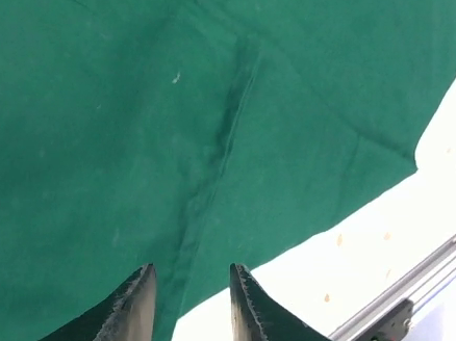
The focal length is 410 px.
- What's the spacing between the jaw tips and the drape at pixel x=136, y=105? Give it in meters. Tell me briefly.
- roughly 0.117 meters
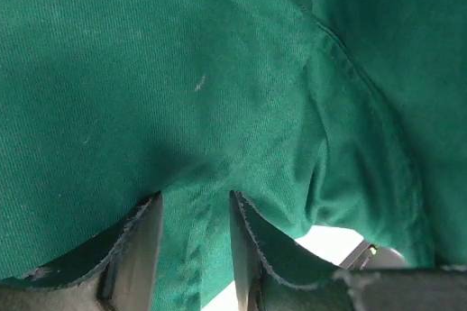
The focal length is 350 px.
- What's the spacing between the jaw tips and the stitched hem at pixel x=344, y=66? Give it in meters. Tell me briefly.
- roughly 0.100 meters
